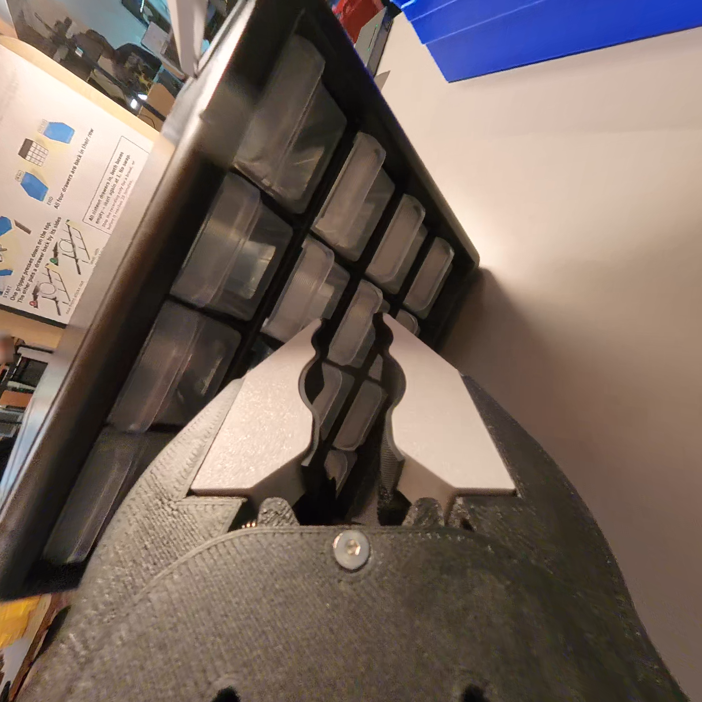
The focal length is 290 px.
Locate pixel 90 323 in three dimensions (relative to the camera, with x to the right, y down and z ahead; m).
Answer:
(-0.098, -0.010, 0.111)

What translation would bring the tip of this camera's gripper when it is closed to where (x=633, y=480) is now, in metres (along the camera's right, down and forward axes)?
(0.151, 0.086, 0.005)

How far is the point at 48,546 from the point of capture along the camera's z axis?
4.55 inches

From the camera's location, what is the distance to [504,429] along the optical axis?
0.077 meters

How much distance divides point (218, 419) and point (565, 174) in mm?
299

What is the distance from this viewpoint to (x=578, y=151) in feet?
0.757

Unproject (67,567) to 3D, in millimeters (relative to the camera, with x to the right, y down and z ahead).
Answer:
(-117, 89, 122)

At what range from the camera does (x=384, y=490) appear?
0.800 feet

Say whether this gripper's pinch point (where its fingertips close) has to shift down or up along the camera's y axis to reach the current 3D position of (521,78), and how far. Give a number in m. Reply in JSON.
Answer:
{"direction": "up", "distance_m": 0.250}

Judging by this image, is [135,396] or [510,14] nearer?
[135,396]

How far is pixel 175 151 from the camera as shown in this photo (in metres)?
0.107

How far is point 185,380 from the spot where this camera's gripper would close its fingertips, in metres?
0.084

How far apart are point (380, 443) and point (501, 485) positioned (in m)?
0.190

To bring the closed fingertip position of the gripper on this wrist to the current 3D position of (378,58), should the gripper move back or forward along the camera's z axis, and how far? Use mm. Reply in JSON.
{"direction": "forward", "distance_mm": 332}

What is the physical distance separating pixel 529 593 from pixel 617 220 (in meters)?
0.251

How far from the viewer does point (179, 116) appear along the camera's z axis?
13.8 centimetres

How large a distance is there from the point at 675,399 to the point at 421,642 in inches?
7.90

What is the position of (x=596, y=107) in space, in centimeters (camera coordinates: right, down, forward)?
(19.3, -19.2, 23.2)

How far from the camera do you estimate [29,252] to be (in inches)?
14.99

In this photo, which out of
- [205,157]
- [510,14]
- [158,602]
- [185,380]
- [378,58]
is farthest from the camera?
[378,58]

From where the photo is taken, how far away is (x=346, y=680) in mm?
38

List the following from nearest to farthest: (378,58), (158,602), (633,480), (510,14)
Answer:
(158,602)
(633,480)
(510,14)
(378,58)

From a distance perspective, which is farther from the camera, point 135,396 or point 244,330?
point 244,330

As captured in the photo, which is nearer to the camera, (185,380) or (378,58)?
(185,380)

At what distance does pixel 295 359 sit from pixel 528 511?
76 mm

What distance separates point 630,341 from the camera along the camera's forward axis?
0.176 metres

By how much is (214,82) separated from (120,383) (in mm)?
114
